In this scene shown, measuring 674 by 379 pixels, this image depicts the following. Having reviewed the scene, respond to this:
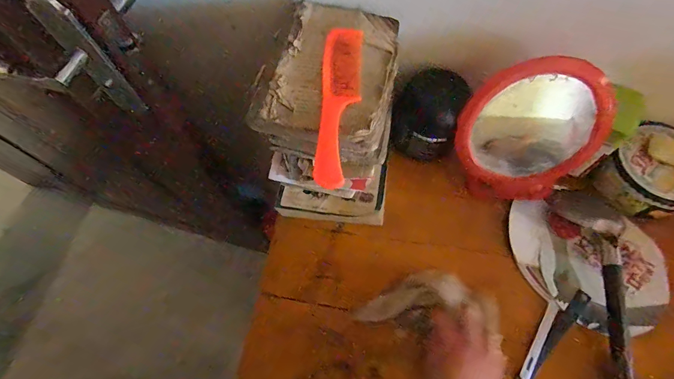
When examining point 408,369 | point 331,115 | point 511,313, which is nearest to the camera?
point 331,115

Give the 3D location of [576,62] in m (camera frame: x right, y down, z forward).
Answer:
(0.301, -0.159, 0.428)

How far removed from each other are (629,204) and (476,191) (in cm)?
22.7

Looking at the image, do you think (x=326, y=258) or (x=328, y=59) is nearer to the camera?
(x=328, y=59)

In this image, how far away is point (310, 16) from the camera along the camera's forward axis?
0.456 m

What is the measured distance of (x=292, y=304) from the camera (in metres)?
0.522

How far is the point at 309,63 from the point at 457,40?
9.91 inches

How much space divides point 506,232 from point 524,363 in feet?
0.614

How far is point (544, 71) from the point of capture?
436mm

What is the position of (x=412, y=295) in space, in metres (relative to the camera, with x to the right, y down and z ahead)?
(0.110, 0.155, 0.500)

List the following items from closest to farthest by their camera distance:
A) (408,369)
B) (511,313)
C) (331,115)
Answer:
1. (331,115)
2. (408,369)
3. (511,313)

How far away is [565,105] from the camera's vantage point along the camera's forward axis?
1.496 ft

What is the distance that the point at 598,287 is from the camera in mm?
490

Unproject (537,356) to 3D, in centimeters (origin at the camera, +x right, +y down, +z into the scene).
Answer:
(27.8, 23.1, 47.2)

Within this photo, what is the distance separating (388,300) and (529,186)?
0.286m

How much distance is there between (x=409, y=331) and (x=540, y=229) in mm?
269

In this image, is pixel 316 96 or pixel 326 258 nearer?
pixel 316 96

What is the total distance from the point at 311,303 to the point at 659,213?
21.77 inches

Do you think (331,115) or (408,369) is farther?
(408,369)

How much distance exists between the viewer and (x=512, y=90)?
17.89 inches

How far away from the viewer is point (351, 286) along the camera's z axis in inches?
20.68

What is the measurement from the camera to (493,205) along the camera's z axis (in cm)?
54.6

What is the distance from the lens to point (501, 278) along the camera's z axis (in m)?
0.519
